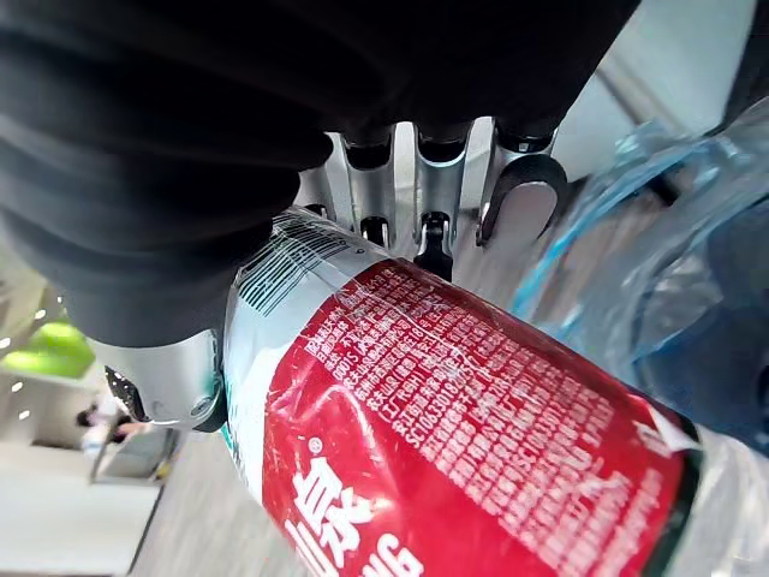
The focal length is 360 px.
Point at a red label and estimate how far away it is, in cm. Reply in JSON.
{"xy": [441, 441], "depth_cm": 6.0}
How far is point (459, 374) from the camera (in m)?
0.065
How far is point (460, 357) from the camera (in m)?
0.067
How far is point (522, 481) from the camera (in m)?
0.056
